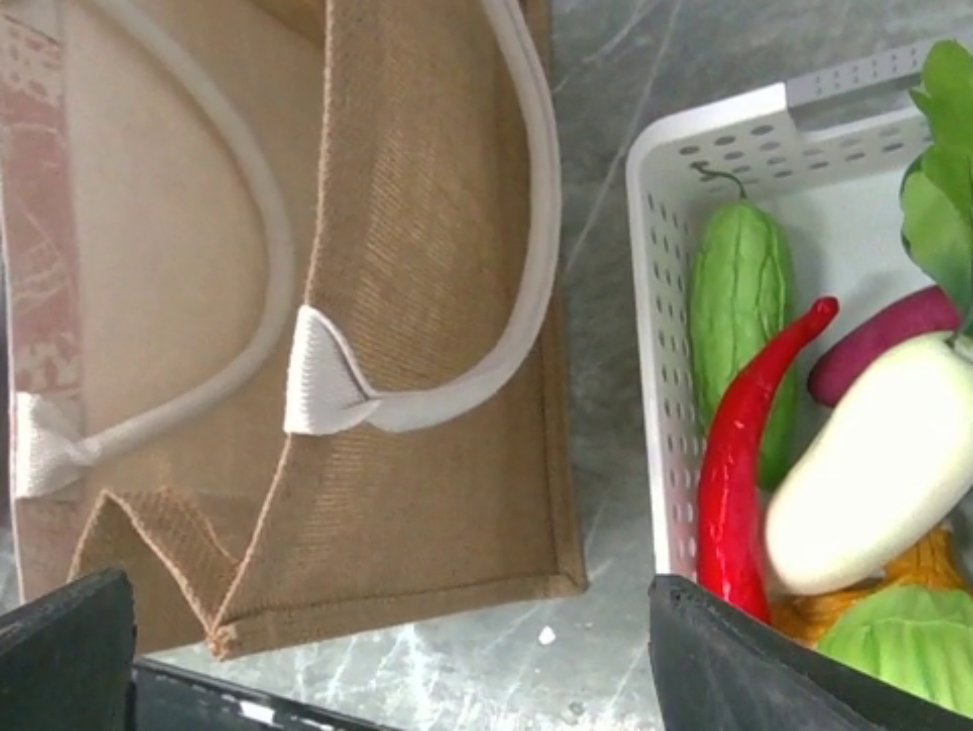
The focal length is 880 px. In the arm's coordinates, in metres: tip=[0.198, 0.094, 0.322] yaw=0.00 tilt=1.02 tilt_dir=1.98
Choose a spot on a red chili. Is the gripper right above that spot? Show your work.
Red chili: at (751, 467)
Going straight down, the gripper lands at: (738, 534)
Offset right in the image ~ 0.005 m
Offset up in the image ~ 0.027 m
Image right, in the arm's axes = (cos(yaw), sin(yaw)) = (cos(0.00), sin(0.00)) = (1.000, 0.000)
Image up, in the arm's axes = (-sin(yaw), cos(yaw)) = (0.000, 1.000)
Move = offset right * image right + offset up * image up = 0.005 * (1.000, 0.000) + 0.027 * (0.000, 1.000) = (0.005, 0.027) m
Target = tip + move = (0.198, 0.094) + (0.005, 0.027) = (0.203, 0.121) m
Distance to move = sqrt(0.005**2 + 0.027**2) = 0.027 m
Lined up (within 0.02 m)? 0.027 >= 0.02, so no
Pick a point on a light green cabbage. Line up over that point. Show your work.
Light green cabbage: at (961, 669)
Going straight down, the gripper lands at: (738, 534)
Offset right in the image ~ 0.079 m
Offset up in the image ~ -0.040 m
Image right, in the arm's axes = (cos(yaw), sin(yaw)) = (cos(0.00), sin(0.00)) = (1.000, 0.000)
Image up, in the arm's axes = (-sin(yaw), cos(yaw)) = (0.000, 1.000)
Move = offset right * image right + offset up * image up = 0.079 * (1.000, 0.000) + (-0.040) * (0.000, 1.000) = (0.079, -0.040) m
Target = tip + move = (0.198, 0.094) + (0.079, -0.040) = (0.277, 0.054) m
Distance to move = sqrt(0.079**2 + (-0.040)**2) = 0.089 m
Lined up to begin with (within 0.02 m)? 0.089 >= 0.02, so no
